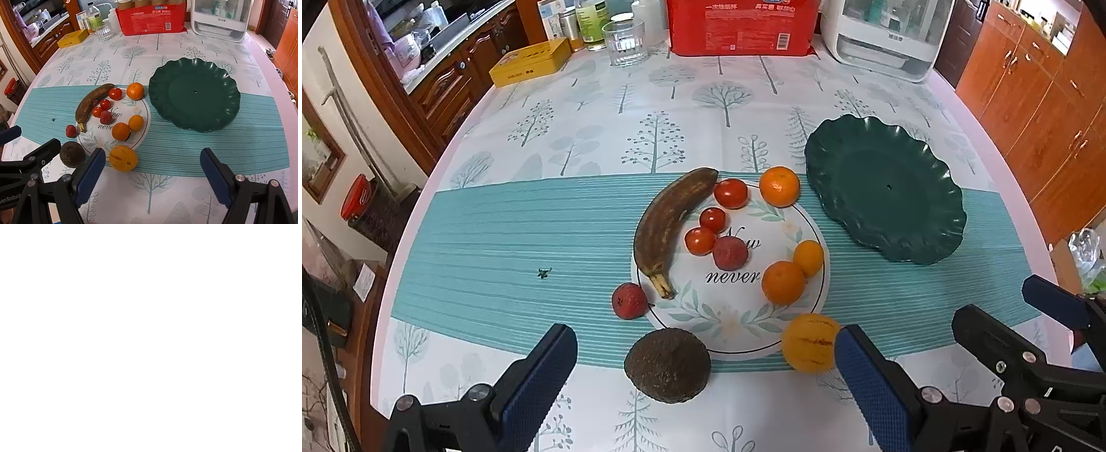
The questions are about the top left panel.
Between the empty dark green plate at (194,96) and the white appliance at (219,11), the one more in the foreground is the empty dark green plate.
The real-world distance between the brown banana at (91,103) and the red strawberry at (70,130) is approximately 3.6 inches.
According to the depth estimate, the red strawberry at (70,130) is 11.6 inches from the camera.
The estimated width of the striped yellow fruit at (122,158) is 2.1 inches.
